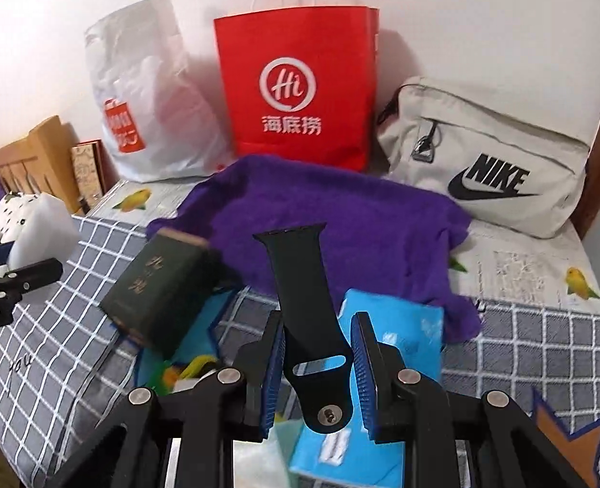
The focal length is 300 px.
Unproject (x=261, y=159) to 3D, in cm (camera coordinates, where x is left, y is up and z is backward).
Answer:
(6.4, 13.8, -47.0)

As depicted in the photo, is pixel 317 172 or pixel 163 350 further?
pixel 317 172

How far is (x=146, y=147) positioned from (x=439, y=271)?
470mm

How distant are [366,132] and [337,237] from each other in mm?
173

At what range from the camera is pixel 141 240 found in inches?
14.96

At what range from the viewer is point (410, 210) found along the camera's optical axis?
1.285 ft

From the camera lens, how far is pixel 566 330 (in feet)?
0.74

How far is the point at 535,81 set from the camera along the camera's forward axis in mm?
341

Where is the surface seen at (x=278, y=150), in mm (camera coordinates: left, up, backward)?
(36, 154, -470)

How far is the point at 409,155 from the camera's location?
39.2cm

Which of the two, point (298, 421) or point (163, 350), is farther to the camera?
point (163, 350)

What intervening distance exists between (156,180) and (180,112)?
146 millimetres

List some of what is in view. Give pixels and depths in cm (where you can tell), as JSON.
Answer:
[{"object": "blue packet", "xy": [395, 331], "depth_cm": 21.4}, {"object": "black watch strap", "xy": [306, 293], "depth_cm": 12.8}, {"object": "purple towel", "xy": [313, 211], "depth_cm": 41.3}, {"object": "dark green box", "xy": [159, 288], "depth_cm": 25.8}, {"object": "foam block", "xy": [44, 225]}]

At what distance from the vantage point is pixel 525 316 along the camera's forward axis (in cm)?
25.0

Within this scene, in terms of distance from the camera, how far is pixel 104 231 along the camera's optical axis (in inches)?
15.59

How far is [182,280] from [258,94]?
0.30 m

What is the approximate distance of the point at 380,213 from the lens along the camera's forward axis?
15.83 inches

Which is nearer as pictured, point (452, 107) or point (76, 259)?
point (452, 107)
